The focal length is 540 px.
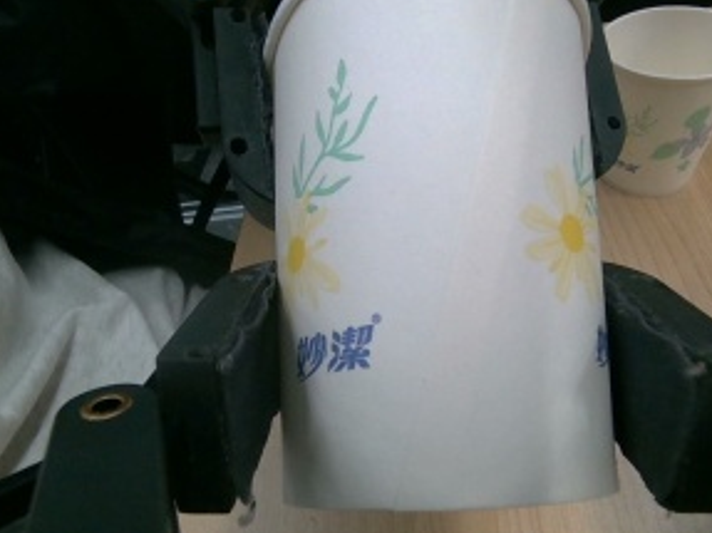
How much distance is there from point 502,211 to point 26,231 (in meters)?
0.287

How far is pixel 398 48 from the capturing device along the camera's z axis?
9.5 centimetres

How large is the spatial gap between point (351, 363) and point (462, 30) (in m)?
0.060

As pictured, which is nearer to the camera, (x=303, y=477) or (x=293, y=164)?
(x=303, y=477)

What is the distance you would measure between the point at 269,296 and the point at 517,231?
0.042m

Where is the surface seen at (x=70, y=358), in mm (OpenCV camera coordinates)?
(-133, 43, 260)

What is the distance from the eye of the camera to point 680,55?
11.26 inches

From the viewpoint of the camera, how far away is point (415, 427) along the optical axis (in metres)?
0.083

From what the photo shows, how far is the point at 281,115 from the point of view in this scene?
111 mm

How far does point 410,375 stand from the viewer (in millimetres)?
85

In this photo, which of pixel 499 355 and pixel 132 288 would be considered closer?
pixel 499 355

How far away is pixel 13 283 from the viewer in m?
0.267

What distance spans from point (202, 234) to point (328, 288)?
0.277 meters

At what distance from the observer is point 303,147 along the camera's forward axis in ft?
0.336

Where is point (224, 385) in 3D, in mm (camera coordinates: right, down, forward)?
(-16, 15, 68)

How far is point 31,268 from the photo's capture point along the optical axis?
291 millimetres

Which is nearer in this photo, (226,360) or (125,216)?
(226,360)

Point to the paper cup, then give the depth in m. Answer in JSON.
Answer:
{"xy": [440, 251], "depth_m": 0.088}
